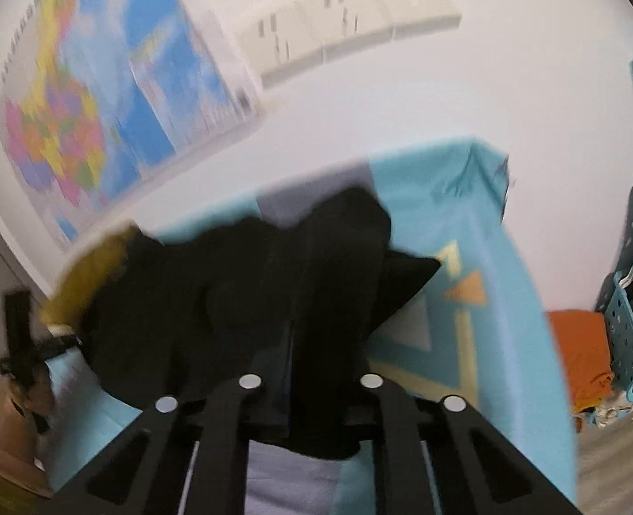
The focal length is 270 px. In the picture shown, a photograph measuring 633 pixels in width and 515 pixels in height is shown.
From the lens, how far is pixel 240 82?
0.289 meters

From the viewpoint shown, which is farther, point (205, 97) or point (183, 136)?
point (183, 136)

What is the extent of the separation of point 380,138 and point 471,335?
25.3cm

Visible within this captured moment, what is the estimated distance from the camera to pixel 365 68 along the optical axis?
256 mm

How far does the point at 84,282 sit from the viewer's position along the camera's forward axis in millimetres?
369

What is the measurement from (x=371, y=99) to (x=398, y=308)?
0.243 metres

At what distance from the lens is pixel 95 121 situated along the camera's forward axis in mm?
340

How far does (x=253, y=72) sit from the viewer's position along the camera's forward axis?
0.914ft

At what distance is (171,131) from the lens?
0.349 metres

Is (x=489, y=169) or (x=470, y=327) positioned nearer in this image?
(x=470, y=327)

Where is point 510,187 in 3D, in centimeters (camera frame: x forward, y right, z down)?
(30.1, 27.1, -9.8)

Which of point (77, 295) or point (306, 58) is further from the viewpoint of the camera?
point (77, 295)

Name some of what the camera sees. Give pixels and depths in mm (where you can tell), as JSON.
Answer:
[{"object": "orange cloth", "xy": [580, 351]}, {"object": "teal cover", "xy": [460, 222], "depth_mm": 227}]

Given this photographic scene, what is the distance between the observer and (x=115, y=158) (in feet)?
1.290

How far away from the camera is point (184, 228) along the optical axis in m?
0.460

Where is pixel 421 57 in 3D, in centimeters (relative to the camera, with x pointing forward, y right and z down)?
(22.9, 12.1, -22.6)

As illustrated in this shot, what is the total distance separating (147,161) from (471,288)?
0.500 metres

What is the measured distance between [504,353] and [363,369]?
0.356 ft
